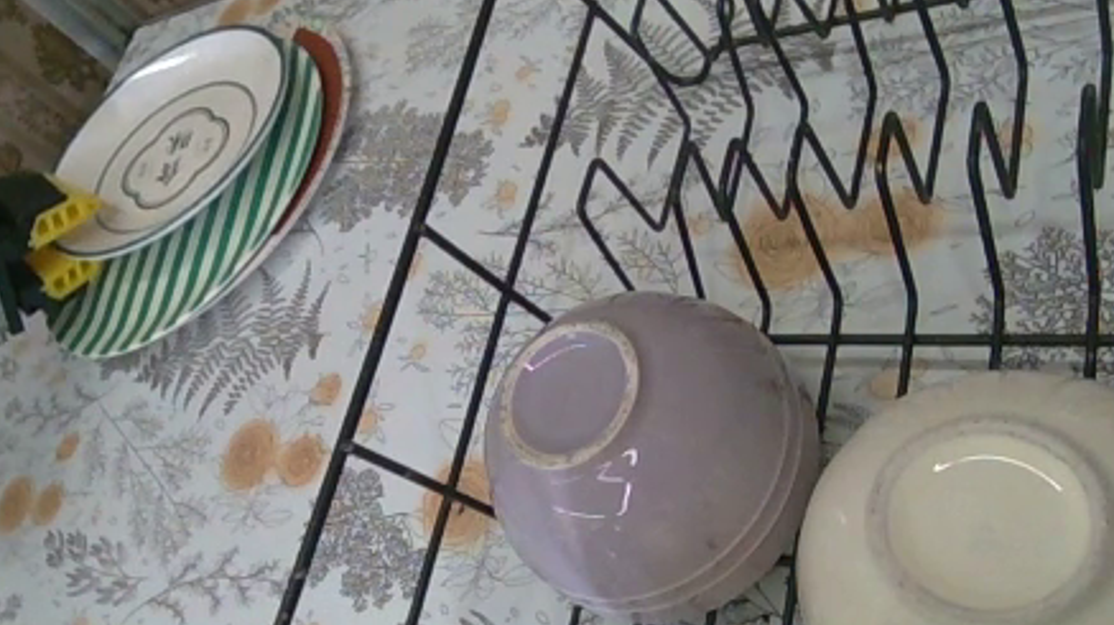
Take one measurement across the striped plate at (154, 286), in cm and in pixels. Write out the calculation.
Physical size ~ 21.9 cm
Edge pixels: (95, 357), (322, 87)
Size in the image = sqrt((322 - 95)**2 + (357 - 87)**2) = 353 px
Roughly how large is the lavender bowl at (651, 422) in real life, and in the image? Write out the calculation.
Physical size ~ 10.1 cm
Edge pixels: (485, 454), (809, 454)
Size in the image = 809 - 485 = 324 px
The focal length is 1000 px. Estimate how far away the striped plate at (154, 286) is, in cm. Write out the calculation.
Depth = focal length * physical size / size in the image = 1000 * 21.9 / 353 = 62.0 cm
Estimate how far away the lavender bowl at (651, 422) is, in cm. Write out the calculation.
Depth = focal length * physical size / size in the image = 1000 * 10.1 / 324 = 31.2 cm
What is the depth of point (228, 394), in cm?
56.7
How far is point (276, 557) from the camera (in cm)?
48.6
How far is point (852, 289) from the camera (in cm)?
37.3
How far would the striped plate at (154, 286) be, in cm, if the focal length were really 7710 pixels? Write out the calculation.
Depth = focal length * physical size / size in the image = 7710 * 21.9 / 353 = 478.3 cm
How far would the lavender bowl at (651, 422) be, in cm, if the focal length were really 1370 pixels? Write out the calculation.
Depth = focal length * physical size / size in the image = 1370 * 10.1 / 324 = 42.7 cm
